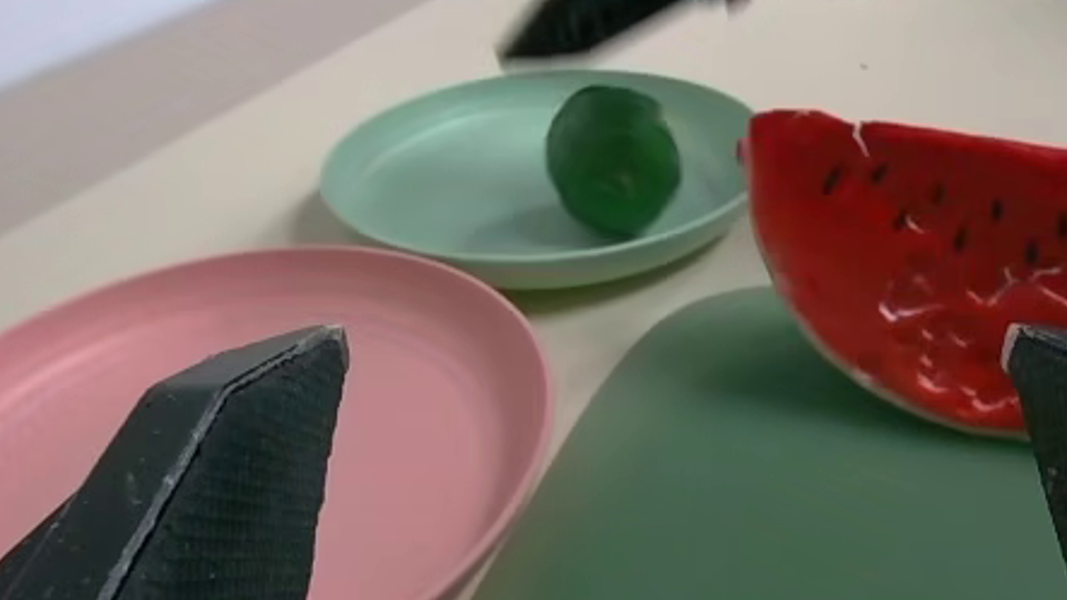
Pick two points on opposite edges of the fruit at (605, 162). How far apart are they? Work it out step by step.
Physical size ≈ 5.3 cm
Endpoints: (547, 162), (680, 162)
Size in the image = 680 - 547 = 133 px
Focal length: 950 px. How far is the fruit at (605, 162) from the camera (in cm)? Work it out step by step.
Depth = focal length × physical size / size in the image = 950 × 5.3 / 133 = 37.9 cm
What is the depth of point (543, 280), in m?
0.342
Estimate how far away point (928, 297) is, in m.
0.264
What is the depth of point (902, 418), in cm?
27.9
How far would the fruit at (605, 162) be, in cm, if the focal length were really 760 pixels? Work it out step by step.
Depth = focal length × physical size / size in the image = 760 × 5.3 / 133 = 30.3 cm
